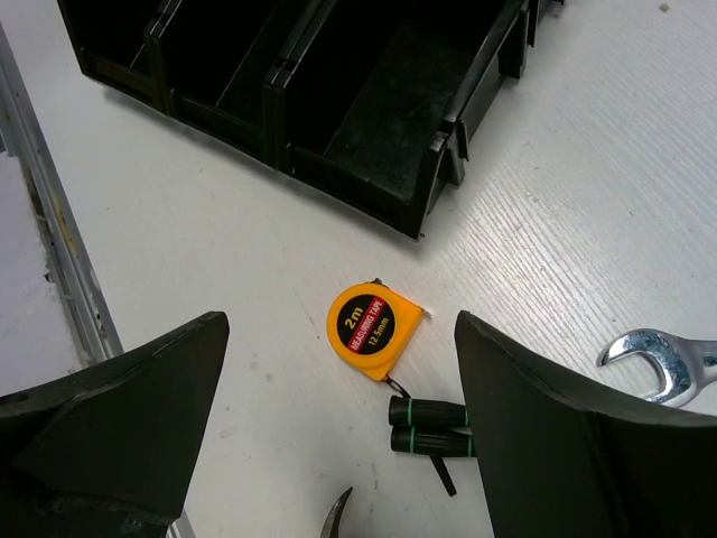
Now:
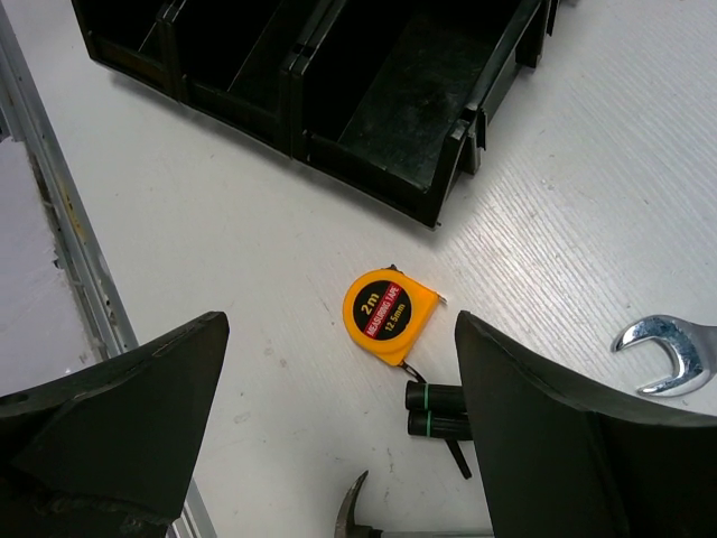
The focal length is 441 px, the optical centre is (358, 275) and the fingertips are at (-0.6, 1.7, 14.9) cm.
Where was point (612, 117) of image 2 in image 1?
[596, 129]
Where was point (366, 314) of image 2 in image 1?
[350, 329]
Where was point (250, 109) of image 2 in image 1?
[235, 123]
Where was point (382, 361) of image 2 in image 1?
[366, 376]
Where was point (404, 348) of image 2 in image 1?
[388, 362]
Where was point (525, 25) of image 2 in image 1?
[503, 37]
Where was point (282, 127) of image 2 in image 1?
[266, 140]
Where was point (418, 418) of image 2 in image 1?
[401, 434]
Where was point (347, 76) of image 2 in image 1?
[332, 89]
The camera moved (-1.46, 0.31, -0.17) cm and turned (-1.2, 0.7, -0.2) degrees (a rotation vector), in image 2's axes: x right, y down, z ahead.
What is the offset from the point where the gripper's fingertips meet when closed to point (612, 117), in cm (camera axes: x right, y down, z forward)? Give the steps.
Same point in image 1: (596, 129)
Lens distortion: small
With the camera's turn undone = (596, 129) rotated by (1.2, -0.7, 0.2) degrees = (591, 120)
Disparity in x = 591 − 612 = -21 px
Pixels from centre = 591 − 358 = 233 px
Depth = (focal length × move right − pixels from centre × move ahead) ÷ disparity = (441 × (-1.46) − 233 × (-0.17)) ÷ (-21) = (-643.86 − (-39.61)) ÷ (-21) = -604.25 ÷ (-21) = 28.8 cm
Right of the camera ≈ 16.8 cm
Down from the camera ≈ -10.5 cm
From the fingertips = (right, down, depth) − fingertips = (16.8, -10.5, 28.8) − (-0.6, 1.7, 14.9) = (17.4, -12.2, 13.9) cm
Would the fingertips close on that exact spot? no
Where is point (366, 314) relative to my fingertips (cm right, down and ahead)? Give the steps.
Same point in image 1: (350, 329)
Lens distortion: small
With the camera's turn undone = (350, 329) rotated by (1.2, -0.7, 0.2) degrees = (344, 320)
Disparity in x = 344 − 366 = -22 px
Pixels from centre = 344 − 358 = -14 px
Depth = (focal length × move right − pixels from centre × move ahead) ÷ disparity = (441 × (-1.46) − (-14) × (-0.17)) ÷ (-22) = (-643.86 − 2.38) ÷ (-22) = -646.24 ÷ (-22) = 29.4 cm
Right of the camera = (x − centre x) × depth ÷ focal length = (366 − 358) × 29.4 ÷ 441 = 0.5 cm
Down from the camera = (y − centre y) × depth ÷ focal length = (314 − 275) × 29.4 ÷ 441 = 2.6 cm
From the fingertips = (right, down, depth) − fingertips = (0.5, 2.6, 29.4) − (-0.6, 1.7, 14.9) = (1.1, 0.9, 14.5) cm
Would the fingertips close on that exact spot? no
